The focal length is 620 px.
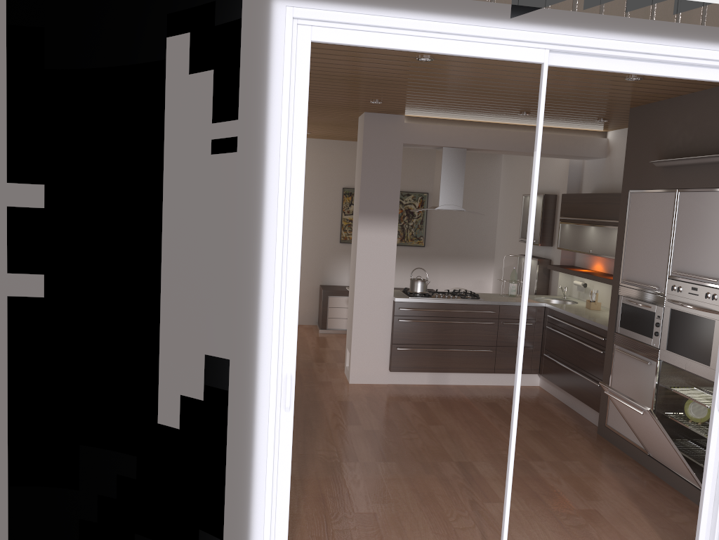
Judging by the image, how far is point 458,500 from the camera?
393 centimetres

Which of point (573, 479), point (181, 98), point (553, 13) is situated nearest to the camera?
point (181, 98)

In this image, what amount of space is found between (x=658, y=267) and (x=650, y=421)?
1179 mm

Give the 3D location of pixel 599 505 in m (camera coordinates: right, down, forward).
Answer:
(1.53, 1.50, 3.96)

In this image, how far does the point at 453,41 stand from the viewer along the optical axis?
8.75ft

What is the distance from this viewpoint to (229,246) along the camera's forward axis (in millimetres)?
2602

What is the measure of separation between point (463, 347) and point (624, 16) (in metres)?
4.11

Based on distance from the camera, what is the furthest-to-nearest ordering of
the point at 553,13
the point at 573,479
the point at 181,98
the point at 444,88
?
the point at 444,88, the point at 573,479, the point at 553,13, the point at 181,98

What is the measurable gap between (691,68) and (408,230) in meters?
6.41

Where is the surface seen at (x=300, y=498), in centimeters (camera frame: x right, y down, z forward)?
(-36, 140, 384)

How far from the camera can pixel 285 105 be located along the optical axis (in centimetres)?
257

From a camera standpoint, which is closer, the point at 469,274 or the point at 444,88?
the point at 444,88

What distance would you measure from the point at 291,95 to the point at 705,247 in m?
3.02

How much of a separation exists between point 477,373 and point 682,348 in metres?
2.44

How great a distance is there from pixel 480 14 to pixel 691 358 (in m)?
2.83

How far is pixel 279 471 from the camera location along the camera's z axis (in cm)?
277

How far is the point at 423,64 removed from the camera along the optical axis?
12.7 feet

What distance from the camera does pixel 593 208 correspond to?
6043mm

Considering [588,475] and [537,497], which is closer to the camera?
[537,497]

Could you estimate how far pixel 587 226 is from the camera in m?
6.16

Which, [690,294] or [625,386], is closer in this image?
[690,294]

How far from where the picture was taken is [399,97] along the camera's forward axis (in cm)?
510

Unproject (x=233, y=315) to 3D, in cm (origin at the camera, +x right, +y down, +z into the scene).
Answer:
(-53, 19, 264)
